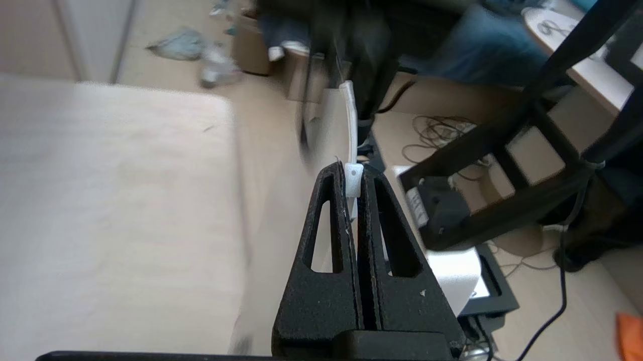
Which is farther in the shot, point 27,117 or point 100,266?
point 27,117

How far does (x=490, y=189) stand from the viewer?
1622 millimetres

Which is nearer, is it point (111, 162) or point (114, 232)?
point (114, 232)

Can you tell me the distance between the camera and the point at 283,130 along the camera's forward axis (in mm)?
1539

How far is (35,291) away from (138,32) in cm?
177.2

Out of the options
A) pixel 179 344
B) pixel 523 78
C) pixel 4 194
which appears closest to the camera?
pixel 179 344

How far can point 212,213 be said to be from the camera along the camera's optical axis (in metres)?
0.334

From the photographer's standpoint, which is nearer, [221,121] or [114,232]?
[114,232]

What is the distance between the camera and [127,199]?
0.314 meters

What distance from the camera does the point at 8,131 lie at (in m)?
0.321

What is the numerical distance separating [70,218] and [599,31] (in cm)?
43.9

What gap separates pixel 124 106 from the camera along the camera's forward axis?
15.15 inches

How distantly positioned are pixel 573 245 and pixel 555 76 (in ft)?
5.325

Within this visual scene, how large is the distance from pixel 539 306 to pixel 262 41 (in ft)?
5.604

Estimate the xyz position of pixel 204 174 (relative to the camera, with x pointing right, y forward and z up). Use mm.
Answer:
(-132, 360, 11)

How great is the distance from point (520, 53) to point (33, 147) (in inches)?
72.44

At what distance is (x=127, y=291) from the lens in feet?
0.867

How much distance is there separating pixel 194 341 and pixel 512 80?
1903 millimetres

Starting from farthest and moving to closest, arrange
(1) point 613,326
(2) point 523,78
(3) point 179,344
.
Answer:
1. (2) point 523,78
2. (1) point 613,326
3. (3) point 179,344

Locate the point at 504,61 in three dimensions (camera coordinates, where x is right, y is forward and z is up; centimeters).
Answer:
(87.7, 158.6, 59.9)

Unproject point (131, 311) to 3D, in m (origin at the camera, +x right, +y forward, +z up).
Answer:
(-0.153, 0.256, -0.101)

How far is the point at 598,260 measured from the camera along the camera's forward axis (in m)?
1.651

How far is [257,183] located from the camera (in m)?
1.308
